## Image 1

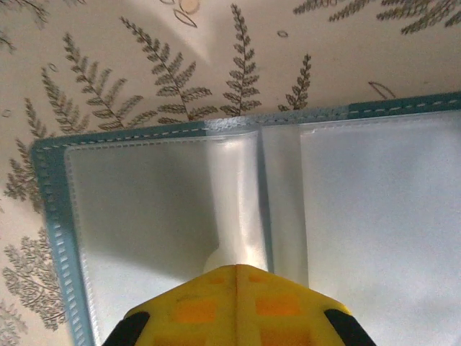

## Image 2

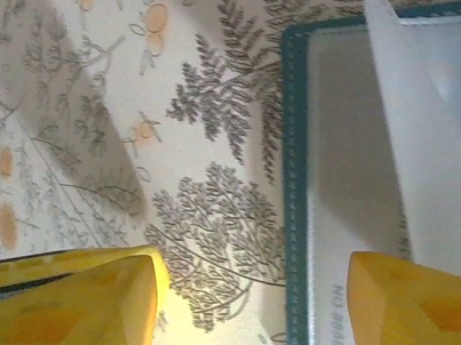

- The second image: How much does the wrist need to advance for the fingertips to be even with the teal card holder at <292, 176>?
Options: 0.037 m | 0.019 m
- 0.037 m
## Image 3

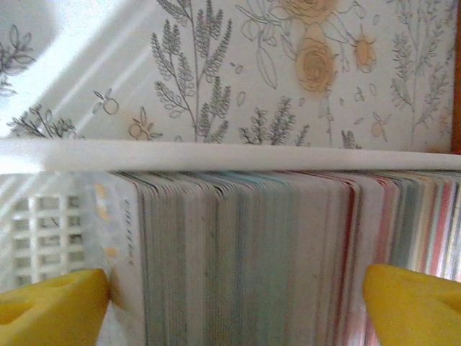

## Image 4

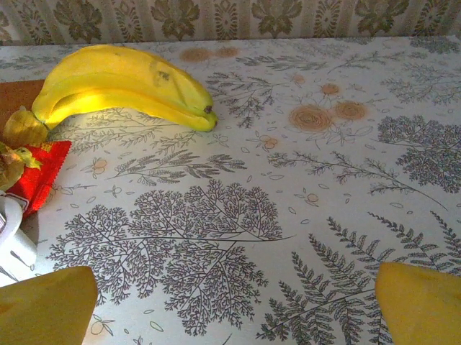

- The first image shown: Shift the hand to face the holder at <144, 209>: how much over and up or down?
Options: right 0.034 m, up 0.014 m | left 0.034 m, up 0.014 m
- left 0.034 m, up 0.014 m
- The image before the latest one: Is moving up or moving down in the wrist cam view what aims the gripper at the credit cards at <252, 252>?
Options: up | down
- up
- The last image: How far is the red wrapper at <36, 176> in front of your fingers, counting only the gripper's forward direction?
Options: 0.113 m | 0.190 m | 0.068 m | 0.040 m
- 0.113 m
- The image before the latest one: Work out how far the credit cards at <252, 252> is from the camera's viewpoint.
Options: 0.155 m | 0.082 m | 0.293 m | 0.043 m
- 0.082 m
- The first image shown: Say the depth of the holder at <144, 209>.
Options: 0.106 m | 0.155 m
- 0.106 m
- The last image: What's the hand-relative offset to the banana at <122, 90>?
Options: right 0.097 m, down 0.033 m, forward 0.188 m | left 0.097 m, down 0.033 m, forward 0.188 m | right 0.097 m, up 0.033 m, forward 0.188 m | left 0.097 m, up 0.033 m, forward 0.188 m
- left 0.097 m, up 0.033 m, forward 0.188 m
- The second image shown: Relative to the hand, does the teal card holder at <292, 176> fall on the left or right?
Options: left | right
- right
